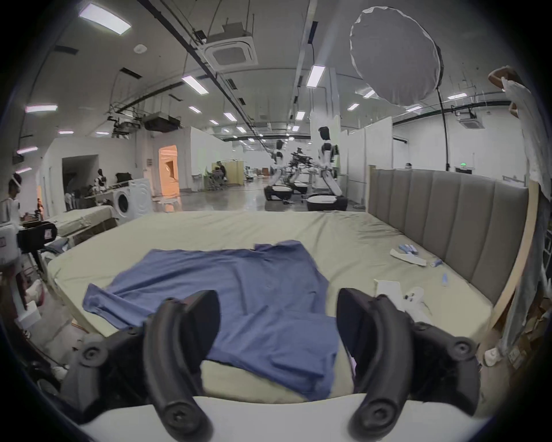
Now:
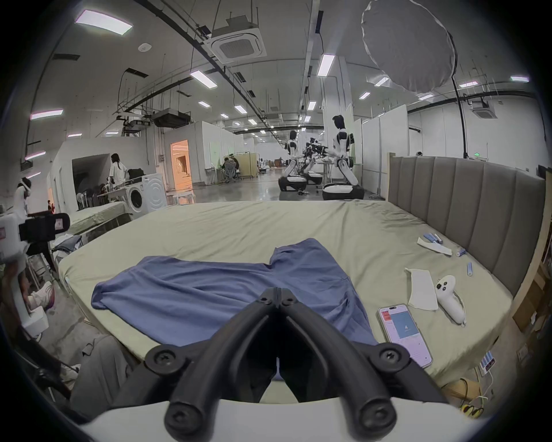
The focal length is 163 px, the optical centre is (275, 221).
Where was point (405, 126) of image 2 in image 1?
[389, 138]
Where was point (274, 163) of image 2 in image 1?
[261, 172]
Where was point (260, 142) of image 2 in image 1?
[249, 150]
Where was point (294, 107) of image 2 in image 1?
[283, 116]
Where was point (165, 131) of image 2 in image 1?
[154, 134]
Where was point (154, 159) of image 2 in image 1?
[142, 163]
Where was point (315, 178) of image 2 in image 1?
[300, 188]
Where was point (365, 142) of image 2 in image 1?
[351, 153]
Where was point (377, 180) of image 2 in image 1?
[361, 191]
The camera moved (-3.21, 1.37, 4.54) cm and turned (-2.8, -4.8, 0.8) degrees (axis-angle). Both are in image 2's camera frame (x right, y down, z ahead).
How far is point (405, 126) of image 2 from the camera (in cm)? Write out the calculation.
In image 1: (389, 138)
Lens distortion: too large to triangulate
Depth ≈ 177.2 cm
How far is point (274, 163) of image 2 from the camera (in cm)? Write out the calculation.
In image 1: (261, 172)
Lens distortion: small
With the camera's turn undone = (261, 172) rotated by (2.8, 4.8, -0.8) degrees = (274, 163)
Disparity in x = 274 − 274 = 0 px, too small to triangulate
Depth ≈ 763.2 cm
